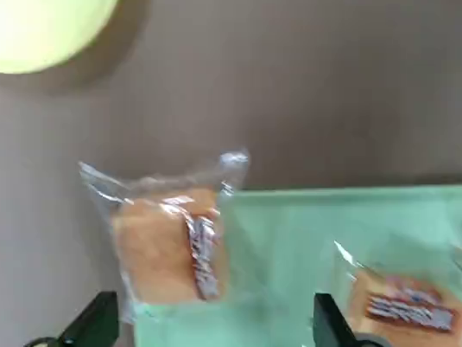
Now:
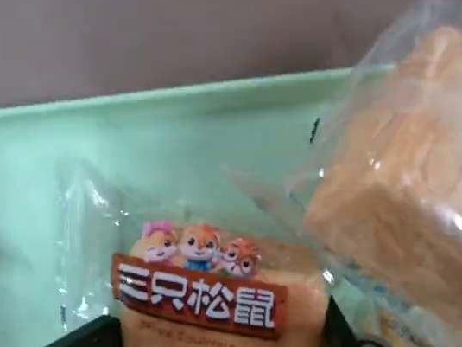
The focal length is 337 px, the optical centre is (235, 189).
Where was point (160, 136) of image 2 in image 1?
[367, 205]
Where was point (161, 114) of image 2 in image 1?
[370, 193]
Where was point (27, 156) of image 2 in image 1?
[290, 210]
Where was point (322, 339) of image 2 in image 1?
on the gripper
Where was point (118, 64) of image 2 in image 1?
[347, 164]
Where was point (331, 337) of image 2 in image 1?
on the gripper
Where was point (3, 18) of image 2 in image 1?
[287, 135]
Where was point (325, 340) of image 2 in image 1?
on the gripper
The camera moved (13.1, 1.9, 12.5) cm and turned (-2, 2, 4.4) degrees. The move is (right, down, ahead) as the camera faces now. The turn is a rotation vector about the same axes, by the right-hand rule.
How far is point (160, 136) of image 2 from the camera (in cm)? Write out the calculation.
Match in image 1: (367, 205)
Lens distortion: small
With the camera's turn undone = (367, 205) rotated by (2, -2, -4.4) degrees = (354, 184)
Disparity in x = 354 - 160 = 194 px
Pixels from centre = 354 - 235 = 119 px
Depth = (focal length * move right - pixels from centre * move ahead) / disparity = (337 * 13.1 - 119 * 12.5) / 194 = (4414.7 - 1487.5) / 194 = 2927.2 / 194 = 15.1 cm
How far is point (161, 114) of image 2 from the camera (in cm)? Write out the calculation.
Match in image 1: (370, 193)
Lens distortion: small
With the camera's turn undone = (370, 193) rotated by (2, -2, -4.4) degrees = (356, 171)
Disparity in x = 356 - 161 = 195 px
Pixels from centre = 356 - 235 = 121 px
Depth = (focal length * move right - pixels from centre * move ahead) / disparity = (337 * 13.1 - 121 * 12.5) / 195 = (4414.7 - 1512.5) / 195 = 2902.2 / 195 = 14.9 cm
